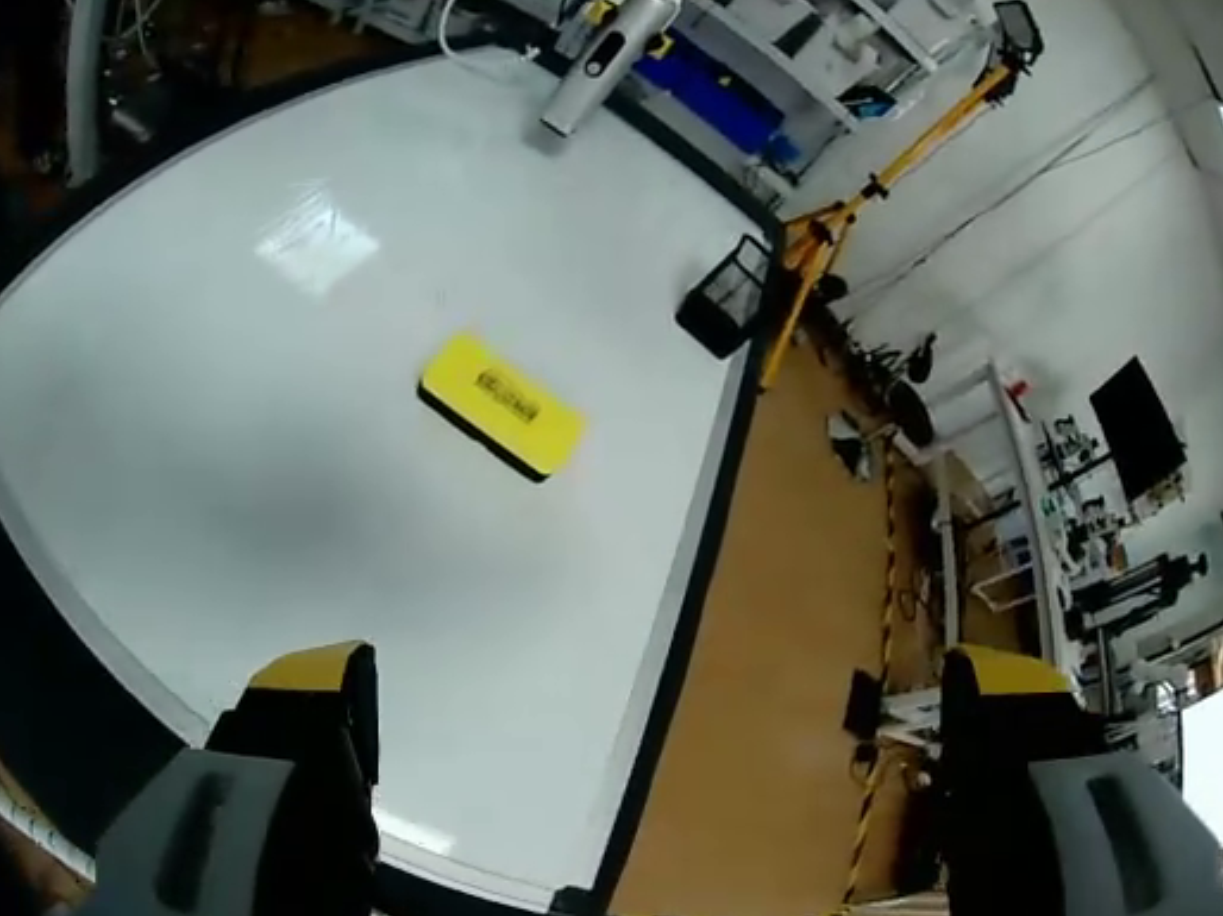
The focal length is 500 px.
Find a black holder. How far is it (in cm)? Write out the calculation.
Location: (719, 312)
Opposite edges: (710, 275), (756, 319)
Size in the image = sqrt((756 - 710)**2 + (319 - 275)**2) = 64 px
Physical size ~ 6.6 cm
Distance = focal length * physical size / size in the image = 500 * 6.6 / 64 = 51.6 cm
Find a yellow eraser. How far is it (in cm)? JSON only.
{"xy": [469, 384], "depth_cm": 30.1}
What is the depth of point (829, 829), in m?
1.198
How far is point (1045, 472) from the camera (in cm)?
193.4
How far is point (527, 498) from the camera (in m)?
0.321
